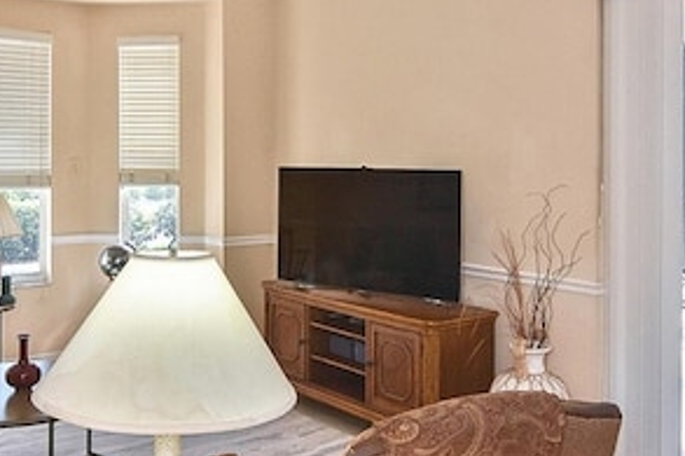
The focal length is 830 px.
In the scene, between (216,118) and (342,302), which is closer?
(342,302)

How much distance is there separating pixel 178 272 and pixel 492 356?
10.2ft

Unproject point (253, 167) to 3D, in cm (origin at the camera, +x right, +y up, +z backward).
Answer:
(-62, 43, -568)

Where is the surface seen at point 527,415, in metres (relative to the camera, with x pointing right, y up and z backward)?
(0.40, -0.40, -1.84)

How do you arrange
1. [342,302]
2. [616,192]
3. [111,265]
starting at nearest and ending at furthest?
1. [616,192]
2. [342,302]
3. [111,265]

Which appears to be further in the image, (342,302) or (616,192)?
(342,302)

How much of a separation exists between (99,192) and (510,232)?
126 inches

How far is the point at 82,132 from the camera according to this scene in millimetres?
5954

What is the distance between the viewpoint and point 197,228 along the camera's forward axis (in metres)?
5.95

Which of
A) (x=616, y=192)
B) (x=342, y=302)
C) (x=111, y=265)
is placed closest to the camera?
(x=616, y=192)

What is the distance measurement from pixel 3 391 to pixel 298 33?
120 inches

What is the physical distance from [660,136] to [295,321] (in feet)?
7.51

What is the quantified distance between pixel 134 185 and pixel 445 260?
271cm

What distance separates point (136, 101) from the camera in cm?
593

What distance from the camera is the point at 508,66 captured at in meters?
4.18

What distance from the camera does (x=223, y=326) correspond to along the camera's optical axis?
1456mm

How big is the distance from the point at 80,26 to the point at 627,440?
4.47m

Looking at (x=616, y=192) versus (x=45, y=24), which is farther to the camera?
(x=45, y=24)

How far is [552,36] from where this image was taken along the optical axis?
397 cm

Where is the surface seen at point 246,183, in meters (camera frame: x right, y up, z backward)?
(-0.67, 0.31, -5.66)

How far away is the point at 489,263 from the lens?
14.3 ft

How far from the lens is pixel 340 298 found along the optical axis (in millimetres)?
4673

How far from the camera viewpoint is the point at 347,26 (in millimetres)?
5103
